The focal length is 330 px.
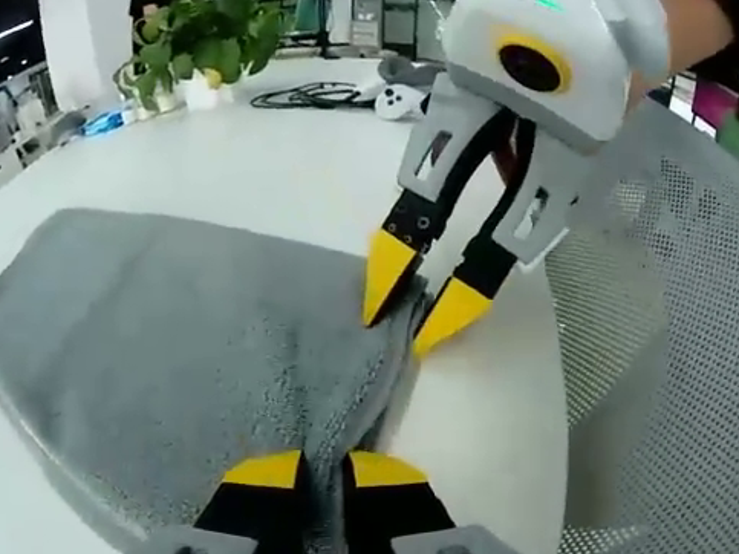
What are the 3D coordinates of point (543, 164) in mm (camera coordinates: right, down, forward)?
(78, -51, 123)

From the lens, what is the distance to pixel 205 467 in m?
0.098

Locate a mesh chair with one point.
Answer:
(687, 391)

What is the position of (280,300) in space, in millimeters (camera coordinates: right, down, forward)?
(-46, 12, 163)

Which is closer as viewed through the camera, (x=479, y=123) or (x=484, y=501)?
(x=484, y=501)

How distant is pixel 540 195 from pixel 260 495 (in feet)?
0.506

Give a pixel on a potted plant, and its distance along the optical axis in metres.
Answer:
[204, 40], 0.420 metres

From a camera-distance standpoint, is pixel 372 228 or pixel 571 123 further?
pixel 372 228

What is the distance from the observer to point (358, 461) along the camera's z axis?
0.094m

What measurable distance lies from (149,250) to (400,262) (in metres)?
0.170

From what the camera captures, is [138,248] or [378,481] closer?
[378,481]

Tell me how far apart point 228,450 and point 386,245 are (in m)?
0.113

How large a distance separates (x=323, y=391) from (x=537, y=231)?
115 millimetres

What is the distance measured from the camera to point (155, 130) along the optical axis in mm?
471

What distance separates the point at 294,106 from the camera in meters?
0.508

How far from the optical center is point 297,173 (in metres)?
0.301

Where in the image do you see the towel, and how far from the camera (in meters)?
(166,337), 0.140 meters

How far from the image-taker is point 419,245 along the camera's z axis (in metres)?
0.147

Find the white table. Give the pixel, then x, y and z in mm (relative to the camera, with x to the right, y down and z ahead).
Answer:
[242,147], at (-153, -164, 359)

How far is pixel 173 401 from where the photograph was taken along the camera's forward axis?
11.6 centimetres

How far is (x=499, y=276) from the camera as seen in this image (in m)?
0.134
